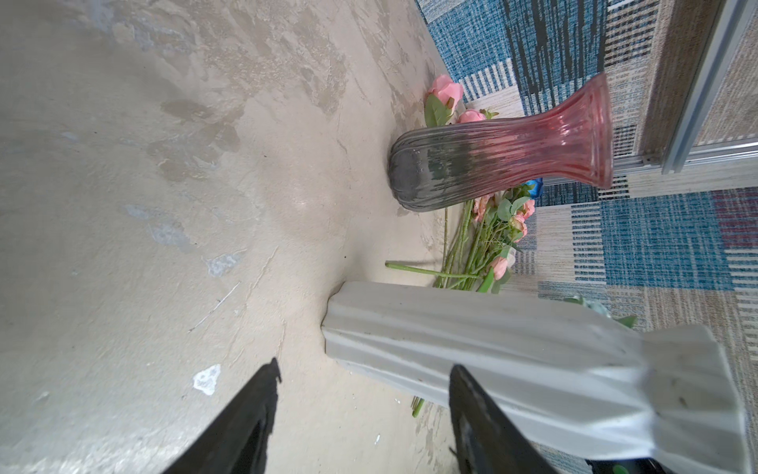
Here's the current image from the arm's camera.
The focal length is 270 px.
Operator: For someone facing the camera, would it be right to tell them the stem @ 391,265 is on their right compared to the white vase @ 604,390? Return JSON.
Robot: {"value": "yes"}
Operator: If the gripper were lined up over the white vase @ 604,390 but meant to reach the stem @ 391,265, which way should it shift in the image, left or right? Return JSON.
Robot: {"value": "left"}
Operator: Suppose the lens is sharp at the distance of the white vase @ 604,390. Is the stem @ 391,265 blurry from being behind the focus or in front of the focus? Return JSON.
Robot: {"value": "behind the focus"}
